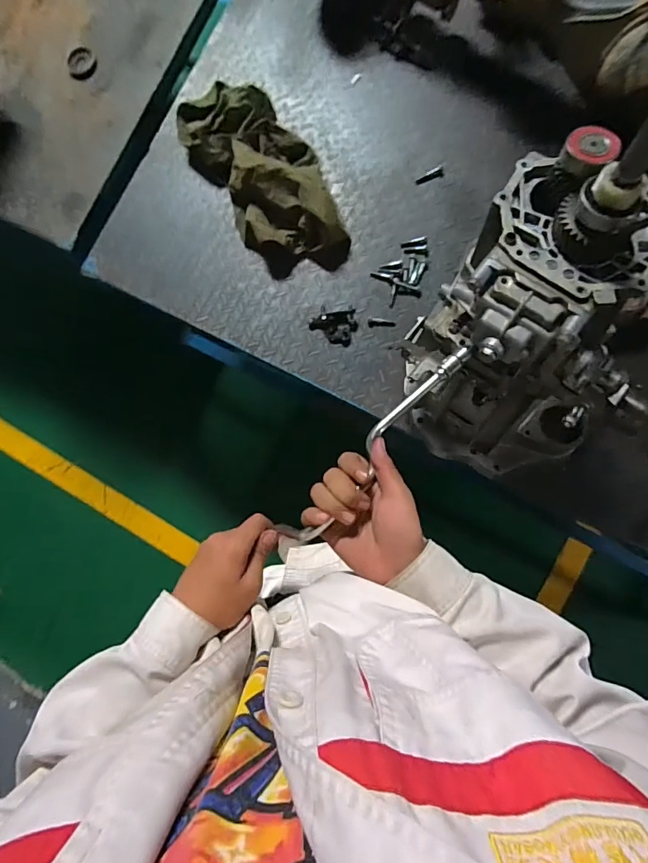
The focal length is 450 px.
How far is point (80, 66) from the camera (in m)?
0.982
